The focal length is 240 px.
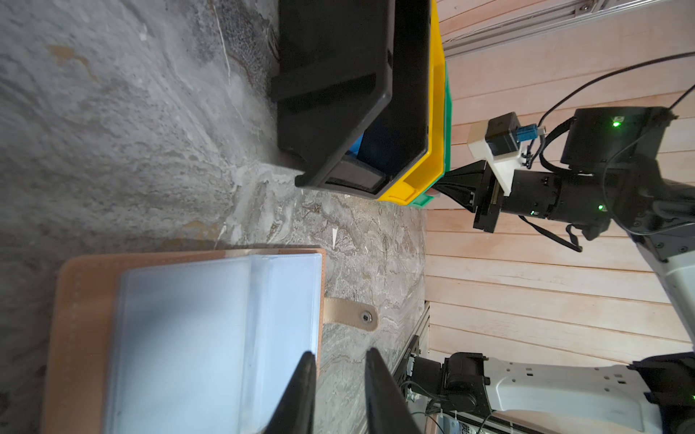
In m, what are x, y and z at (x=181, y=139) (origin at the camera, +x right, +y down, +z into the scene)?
(-0.072, -0.036, 0.111)

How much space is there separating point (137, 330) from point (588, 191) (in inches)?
16.81

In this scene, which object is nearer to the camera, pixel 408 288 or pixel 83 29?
pixel 83 29

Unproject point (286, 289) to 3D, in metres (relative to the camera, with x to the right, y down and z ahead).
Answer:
(-0.035, 0.040, 0.161)

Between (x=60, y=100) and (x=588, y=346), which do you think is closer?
(x=60, y=100)

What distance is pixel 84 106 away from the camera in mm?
83

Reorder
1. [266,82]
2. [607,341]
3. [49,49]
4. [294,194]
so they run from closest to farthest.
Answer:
[49,49], [266,82], [294,194], [607,341]

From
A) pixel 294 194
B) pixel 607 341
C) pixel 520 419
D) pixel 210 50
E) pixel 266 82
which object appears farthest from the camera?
pixel 520 419

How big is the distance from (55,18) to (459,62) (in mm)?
891

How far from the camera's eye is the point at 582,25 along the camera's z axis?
602mm

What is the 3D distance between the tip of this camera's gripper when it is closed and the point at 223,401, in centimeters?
7.4

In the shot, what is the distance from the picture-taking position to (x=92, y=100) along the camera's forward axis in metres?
0.085

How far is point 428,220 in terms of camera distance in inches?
31.17

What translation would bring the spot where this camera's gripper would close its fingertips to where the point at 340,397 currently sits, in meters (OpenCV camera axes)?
(0.002, 0.121, 0.163)

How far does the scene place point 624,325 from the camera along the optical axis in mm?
590

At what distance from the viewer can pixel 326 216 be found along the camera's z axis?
22.2 centimetres

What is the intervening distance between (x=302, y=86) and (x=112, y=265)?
118 mm

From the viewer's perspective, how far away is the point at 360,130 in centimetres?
12.7

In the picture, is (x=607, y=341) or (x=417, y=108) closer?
(x=417, y=108)

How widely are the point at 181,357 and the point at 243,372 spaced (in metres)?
0.041

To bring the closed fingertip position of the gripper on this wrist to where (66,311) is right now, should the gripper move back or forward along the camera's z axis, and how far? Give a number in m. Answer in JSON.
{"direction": "back", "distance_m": 0.020}

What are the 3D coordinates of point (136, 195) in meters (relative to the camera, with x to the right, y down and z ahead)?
(-0.081, -0.010, 0.097)

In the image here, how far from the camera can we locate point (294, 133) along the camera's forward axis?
15.7 cm

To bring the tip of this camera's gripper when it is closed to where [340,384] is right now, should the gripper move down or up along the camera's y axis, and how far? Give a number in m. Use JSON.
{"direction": "down", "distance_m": 0.106}

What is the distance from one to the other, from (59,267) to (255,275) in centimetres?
7.5

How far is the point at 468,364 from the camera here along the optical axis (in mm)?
455

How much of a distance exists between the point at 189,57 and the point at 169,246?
82mm
